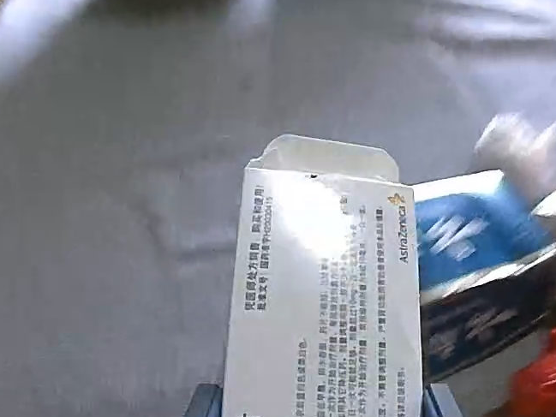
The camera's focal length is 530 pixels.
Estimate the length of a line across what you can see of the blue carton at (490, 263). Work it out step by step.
Physical size ≈ 8.0 cm
Endpoints: (485, 172), (496, 351)
Size in pixels = sqrt((496 - 485)^2 + (351 - 172)^2) = 179 px
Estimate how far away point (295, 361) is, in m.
0.115
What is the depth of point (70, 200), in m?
0.269
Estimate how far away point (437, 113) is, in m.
0.319
